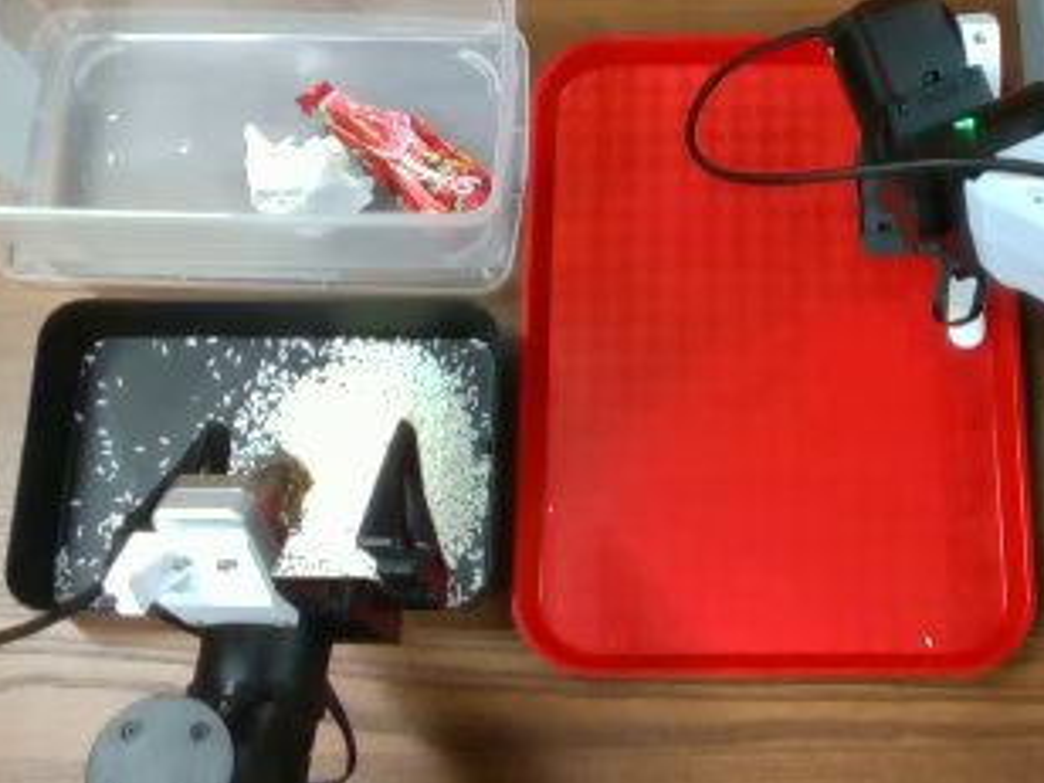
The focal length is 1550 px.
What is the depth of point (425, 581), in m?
0.71
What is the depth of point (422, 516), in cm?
74.0
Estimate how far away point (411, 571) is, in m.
0.70
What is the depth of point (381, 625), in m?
0.71
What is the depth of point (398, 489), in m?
0.71
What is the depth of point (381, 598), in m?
0.73
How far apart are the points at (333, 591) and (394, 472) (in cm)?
6.2
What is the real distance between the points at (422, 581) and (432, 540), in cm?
3.7
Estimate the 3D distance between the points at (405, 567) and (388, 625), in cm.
3.4
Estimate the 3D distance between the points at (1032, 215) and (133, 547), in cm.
42.5
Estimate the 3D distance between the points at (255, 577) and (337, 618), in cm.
4.1
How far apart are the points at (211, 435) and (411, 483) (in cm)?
10.3
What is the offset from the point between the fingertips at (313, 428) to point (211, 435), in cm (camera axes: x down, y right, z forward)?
0.3, -4.9, -0.1
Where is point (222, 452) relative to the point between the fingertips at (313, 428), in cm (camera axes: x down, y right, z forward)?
1.2, -4.8, 0.9
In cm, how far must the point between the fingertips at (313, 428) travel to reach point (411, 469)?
5.5
